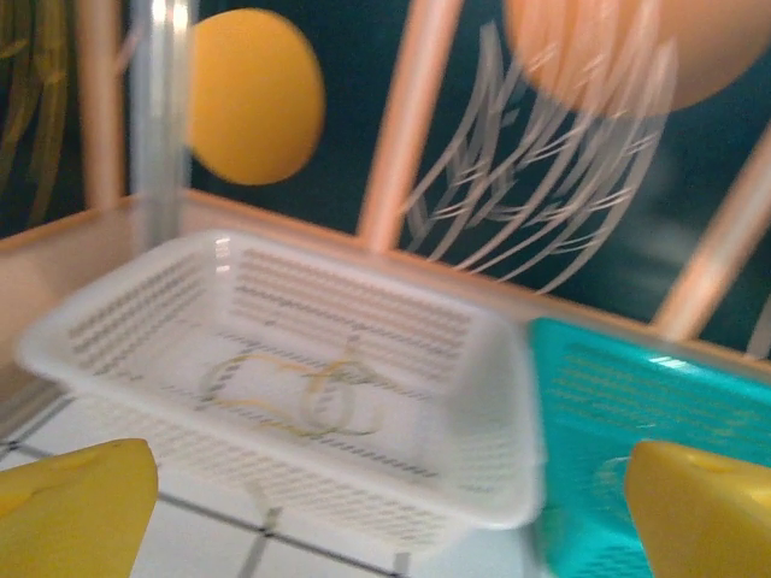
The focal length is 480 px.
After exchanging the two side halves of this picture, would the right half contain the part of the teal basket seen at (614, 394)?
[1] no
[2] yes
1
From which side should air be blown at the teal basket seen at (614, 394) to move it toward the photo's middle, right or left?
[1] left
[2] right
2
